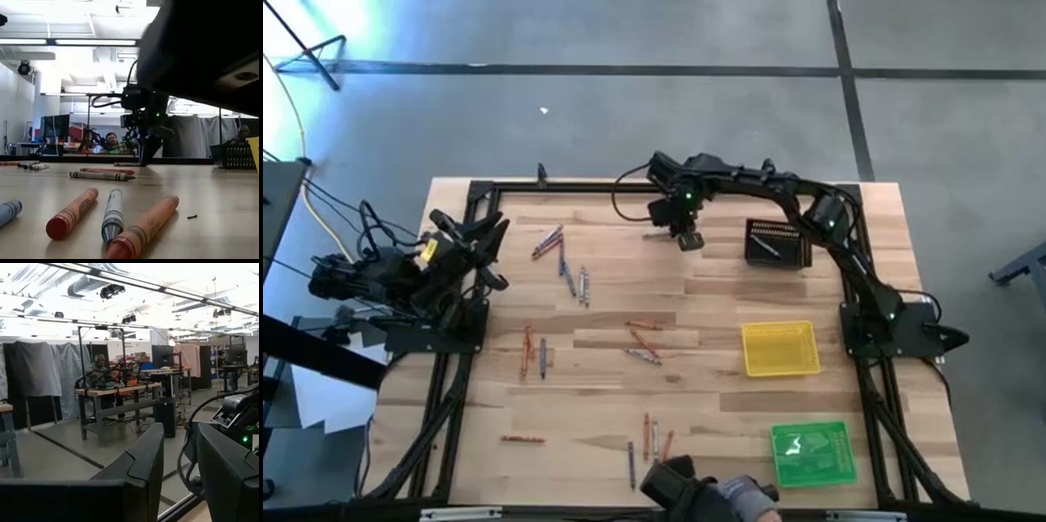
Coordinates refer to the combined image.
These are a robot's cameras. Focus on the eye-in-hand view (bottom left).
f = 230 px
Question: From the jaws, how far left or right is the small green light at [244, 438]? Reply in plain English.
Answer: For the small green light at [244, 438]: 15.1 centimetres to the right.

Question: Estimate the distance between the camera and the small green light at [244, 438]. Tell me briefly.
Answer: Looks like 45.0 centimetres.

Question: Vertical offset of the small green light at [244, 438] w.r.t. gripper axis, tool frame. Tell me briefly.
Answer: Looks like 17.8 centimetres down.

